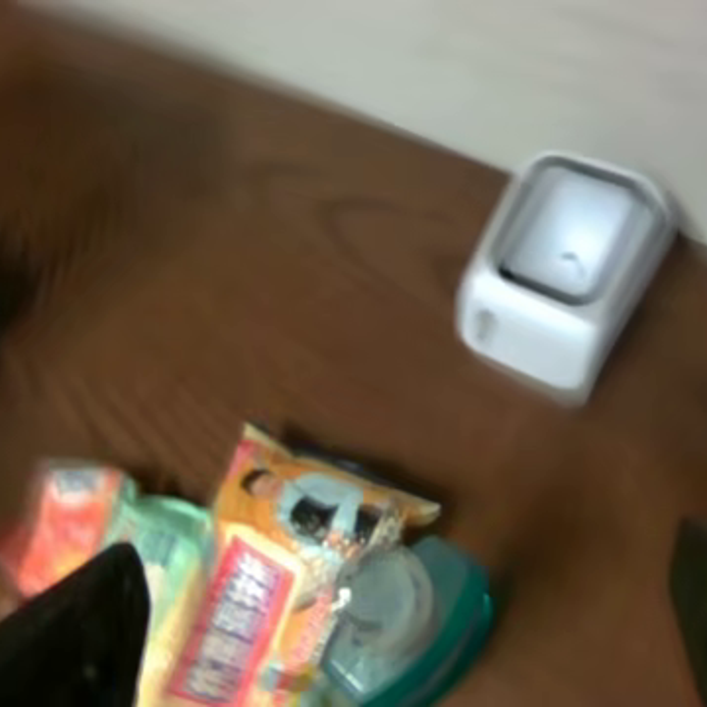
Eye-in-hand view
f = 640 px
How far must I translate sideways so my jaws align with the packet near x=305, y=513 in cm?
left by 4.4 cm
Along the gripper's axis, how far is the packet near x=305, y=513 ahead of the jaws in cm?
roughly 19.2 cm
